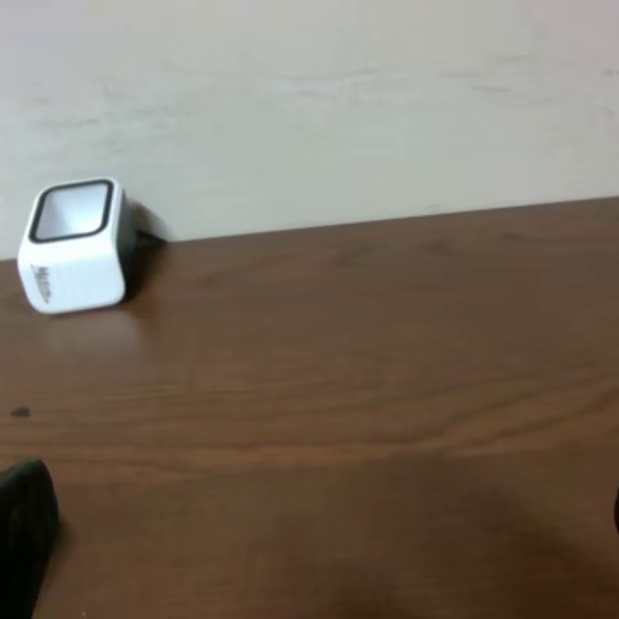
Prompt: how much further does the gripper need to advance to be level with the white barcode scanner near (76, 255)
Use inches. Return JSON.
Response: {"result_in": 15.0}

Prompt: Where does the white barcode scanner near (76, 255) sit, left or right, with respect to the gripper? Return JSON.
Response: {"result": "left"}

